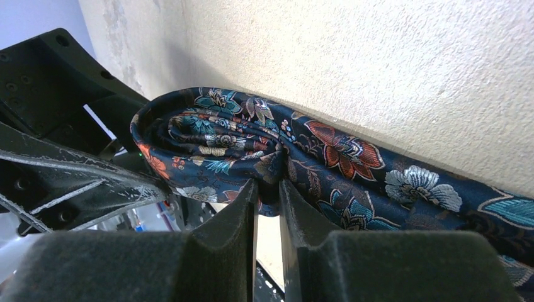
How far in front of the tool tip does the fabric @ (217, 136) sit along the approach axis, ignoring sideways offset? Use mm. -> 22 millimetres
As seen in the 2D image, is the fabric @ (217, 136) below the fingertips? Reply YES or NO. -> NO
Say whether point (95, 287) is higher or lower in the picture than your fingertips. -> lower
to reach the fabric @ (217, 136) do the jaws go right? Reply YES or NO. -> NO
